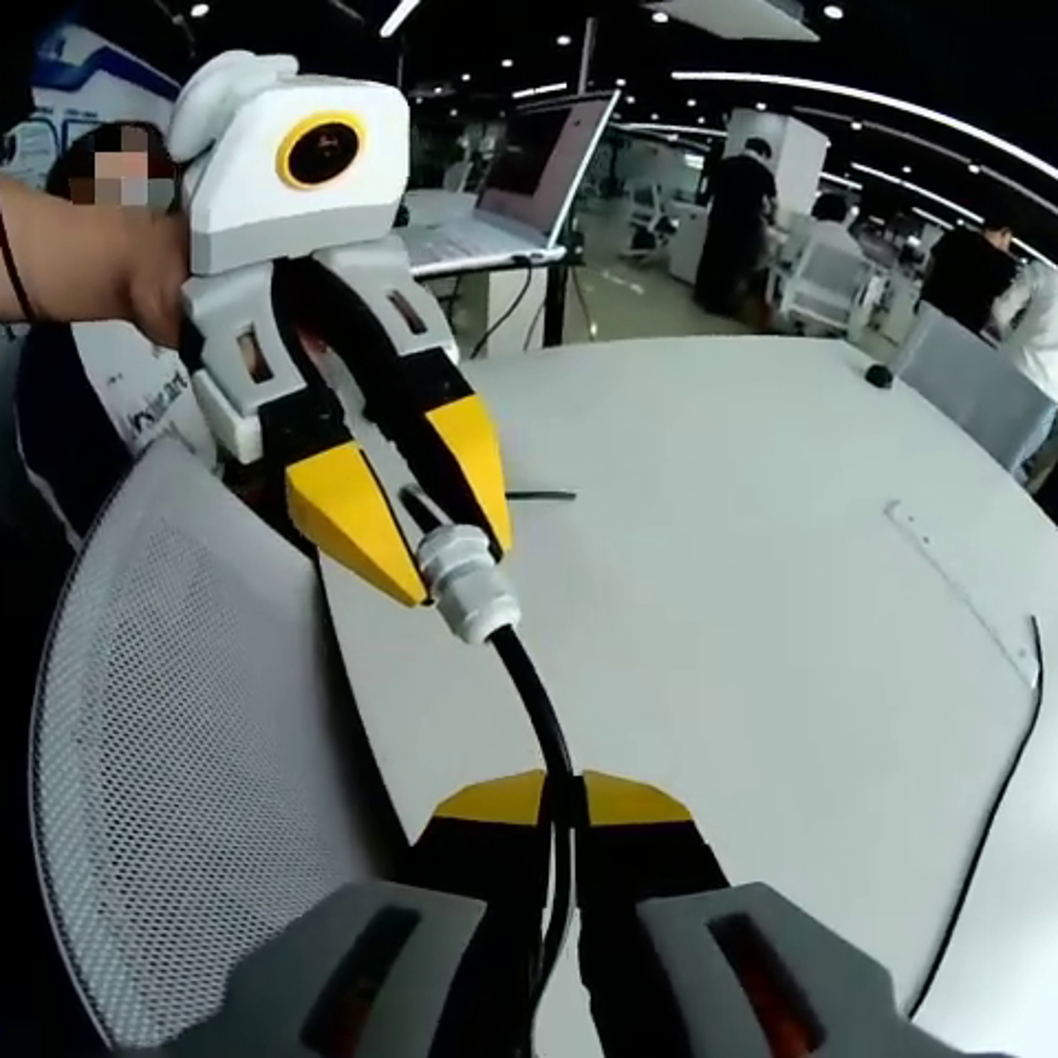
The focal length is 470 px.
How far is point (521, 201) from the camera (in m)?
0.539
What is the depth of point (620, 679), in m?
0.297
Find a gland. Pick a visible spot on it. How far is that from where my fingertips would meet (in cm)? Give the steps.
Where the fingertips would meet: at (562, 760), depth ≈ 12.5 cm
Gland: at (461, 583), depth ≈ 11.2 cm
Ahead = object depth - fingertip depth = 11.2 - 12.5 = -1.3 cm
Right of the fingertips ≈ -2.5 cm
Down from the fingertips ≈ -5.3 cm
Straight-line distance = sqrt(ahead^2 + right^2 + down^2) = sqrt((-1.3)^2 + (-2.5)^2 + (-5.3)^2) = 6.0 cm
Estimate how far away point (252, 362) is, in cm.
10.9
